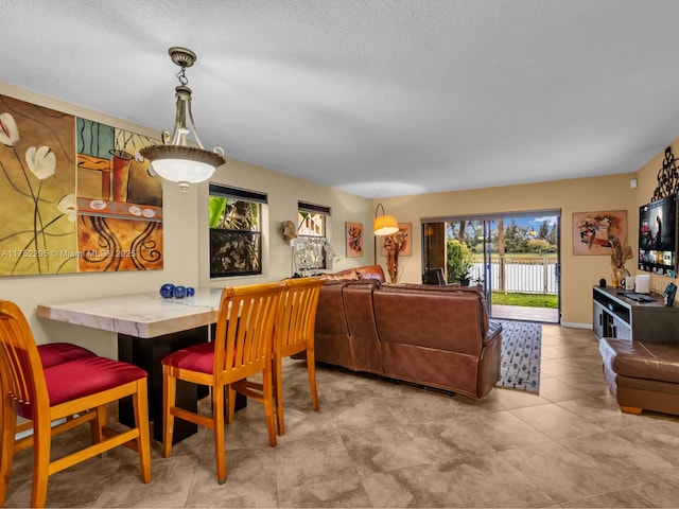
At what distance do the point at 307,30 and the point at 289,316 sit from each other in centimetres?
171

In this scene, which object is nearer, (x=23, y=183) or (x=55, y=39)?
(x=55, y=39)

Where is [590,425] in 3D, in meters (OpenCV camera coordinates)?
(1.70, 1.16, 2.30)

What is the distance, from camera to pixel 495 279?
689cm

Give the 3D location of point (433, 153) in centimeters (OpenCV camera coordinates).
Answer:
(111, -120, 402)

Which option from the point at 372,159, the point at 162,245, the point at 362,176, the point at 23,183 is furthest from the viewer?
the point at 362,176

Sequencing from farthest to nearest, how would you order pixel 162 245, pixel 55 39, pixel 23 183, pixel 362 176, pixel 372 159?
1. pixel 362 176
2. pixel 372 159
3. pixel 162 245
4. pixel 23 183
5. pixel 55 39

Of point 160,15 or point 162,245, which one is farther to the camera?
point 162,245

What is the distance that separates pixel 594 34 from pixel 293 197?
12.8ft

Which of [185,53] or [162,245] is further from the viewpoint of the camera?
[162,245]

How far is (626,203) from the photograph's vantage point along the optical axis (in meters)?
5.07

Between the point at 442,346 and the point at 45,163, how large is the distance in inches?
129

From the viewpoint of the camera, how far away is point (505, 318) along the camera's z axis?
6141mm

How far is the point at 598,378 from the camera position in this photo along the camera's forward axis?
126 inches

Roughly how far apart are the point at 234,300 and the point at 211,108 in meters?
1.83

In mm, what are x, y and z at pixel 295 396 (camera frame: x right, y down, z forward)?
(-370, 1190, 2854)

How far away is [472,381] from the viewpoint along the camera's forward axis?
104 inches

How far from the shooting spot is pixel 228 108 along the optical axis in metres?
2.76

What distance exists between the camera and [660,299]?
3.51 metres

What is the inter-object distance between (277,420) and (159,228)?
2.09 m

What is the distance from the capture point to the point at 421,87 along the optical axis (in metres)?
2.43

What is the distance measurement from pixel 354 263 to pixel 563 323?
12.0 ft

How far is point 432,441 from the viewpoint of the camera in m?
2.13
